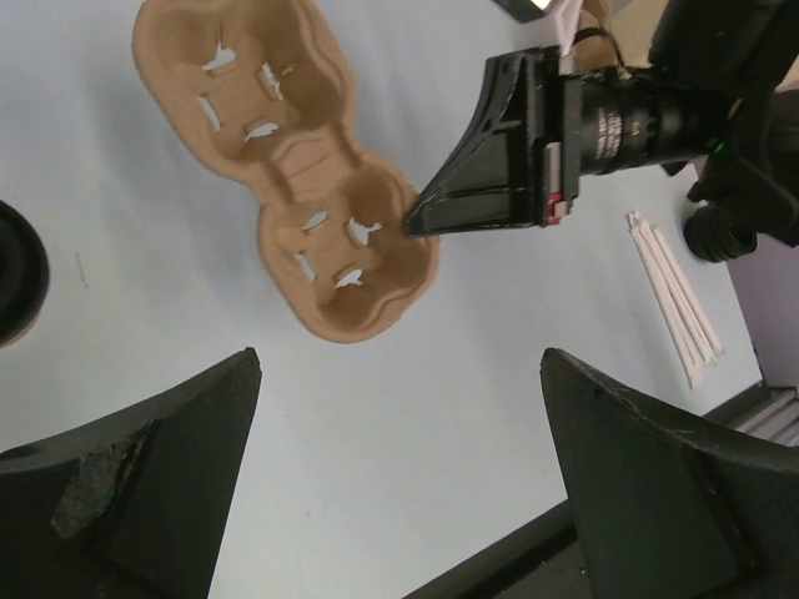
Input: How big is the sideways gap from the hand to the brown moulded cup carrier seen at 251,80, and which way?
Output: 8.6cm to the left, roughly.
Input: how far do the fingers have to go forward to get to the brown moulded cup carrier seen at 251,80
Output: Approximately 19.8cm.
